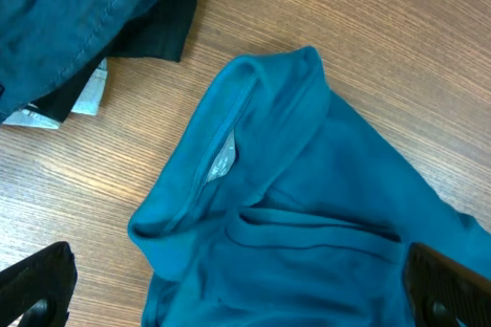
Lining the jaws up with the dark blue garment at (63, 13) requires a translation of 3.6 inches left and 2.1 inches up.
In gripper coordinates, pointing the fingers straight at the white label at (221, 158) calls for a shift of 0.6 inches left and 2.4 inches down.
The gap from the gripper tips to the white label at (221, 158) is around 7.0 inches.
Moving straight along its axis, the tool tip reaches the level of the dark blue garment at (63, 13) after 4.4 inches.
